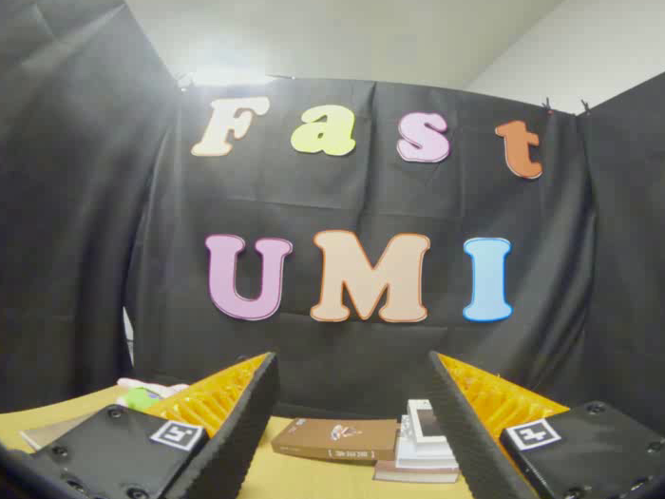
Between the point at (228, 307) and the point at (285, 94), the one that comes first in depth is the point at (228, 307).
Of the two, the point at (115, 173) and the point at (482, 143), the farther is the point at (482, 143).
The distance from the camera to the point at (584, 385) is 72.9 centimeters.
Between the point at (386, 156) and the point at (370, 38), the one closer to the camera is the point at (386, 156).
The distance of the point at (228, 307) from the point at (482, 143) is about 117.2 centimeters.
